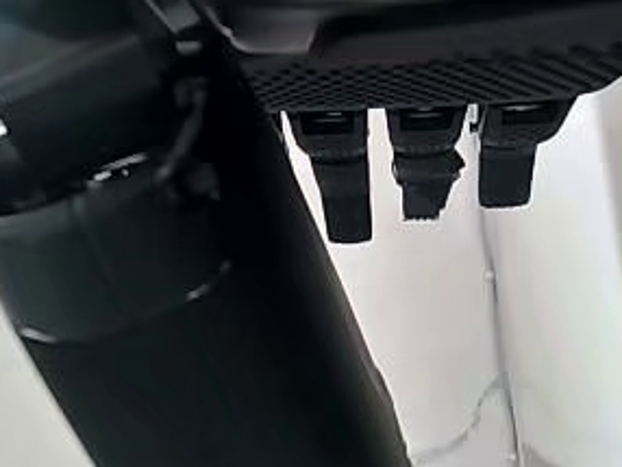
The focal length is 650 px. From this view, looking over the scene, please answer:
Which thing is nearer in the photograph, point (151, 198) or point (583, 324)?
point (151, 198)

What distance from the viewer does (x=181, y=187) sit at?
59mm

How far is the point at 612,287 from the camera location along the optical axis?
0.717 feet

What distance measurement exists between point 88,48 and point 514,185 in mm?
117

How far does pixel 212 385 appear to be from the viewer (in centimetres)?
6.4

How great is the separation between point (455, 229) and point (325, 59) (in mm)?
690

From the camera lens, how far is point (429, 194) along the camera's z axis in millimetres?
161

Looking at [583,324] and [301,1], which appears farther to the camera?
[583,324]

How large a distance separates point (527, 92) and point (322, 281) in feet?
0.115

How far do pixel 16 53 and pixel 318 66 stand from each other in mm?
29

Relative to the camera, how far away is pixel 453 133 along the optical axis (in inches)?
4.98

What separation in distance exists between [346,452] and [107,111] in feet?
0.142

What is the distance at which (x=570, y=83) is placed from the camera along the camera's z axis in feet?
0.257

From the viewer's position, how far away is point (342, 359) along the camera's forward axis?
73 millimetres

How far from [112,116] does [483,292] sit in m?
0.693

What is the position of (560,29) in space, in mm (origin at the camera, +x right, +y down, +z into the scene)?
(23, -19, 62)

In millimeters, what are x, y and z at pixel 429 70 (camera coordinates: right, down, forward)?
(14, -18, 76)

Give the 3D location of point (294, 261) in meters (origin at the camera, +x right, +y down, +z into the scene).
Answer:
(-0.002, 0.003, 0.068)

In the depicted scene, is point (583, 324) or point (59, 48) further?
point (583, 324)

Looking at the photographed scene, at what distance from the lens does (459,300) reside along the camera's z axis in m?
0.721

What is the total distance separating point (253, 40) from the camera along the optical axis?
0.209 feet
